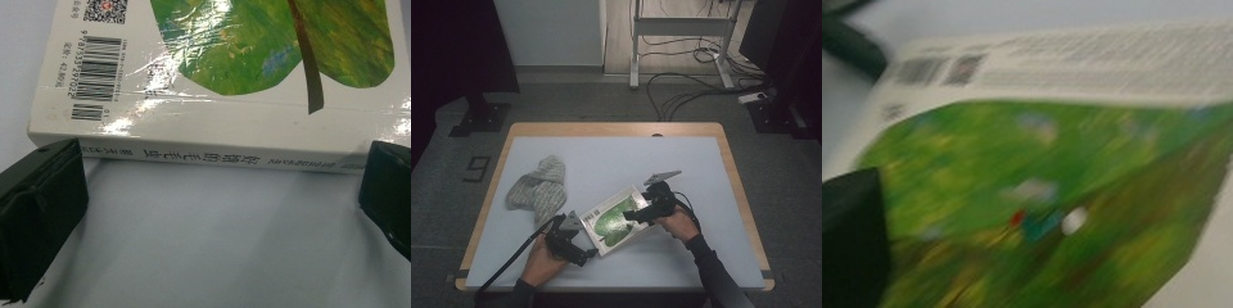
Input: How far off is the cover at 1098,221 from whoever took this picture? [cm] Tell me briefly.
Output: Its depth is about 11.6 centimeters.
Input: Which one is deeper in the image, the surface at 889,9 or the surface at 1131,116? Tell me briefly.
Output: The surface at 889,9 is the more distant one.
Input: Where along the depth axis is the surface at 842,71, counting from the camera? [cm] Tell me briefly.
Output: The camera is 24.8 centimeters from the surface at 842,71.
Input: depth of the surface at 1095,189
[cm] Tell me briefly.
Output: 12.2 centimeters from the camera.
Input: Looking at this photo, what's the depth of the surface at 1060,161? [cm] Tell me briefly.
Output: About 13.5 centimeters.
Input: From where this photo was taken, how far away is the surface at 1118,240? [cm] Tell me briefly.
Output: Approximately 10.9 centimeters.
Input: The surface at 829,67: less than 18 centimeters from camera? Answer yes or no.
Output: No
Input: Next, the distance between the cover at 1098,221 and the surface at 1131,116. [cm] Tell me briefly.
Output: I get 3.1 centimeters.
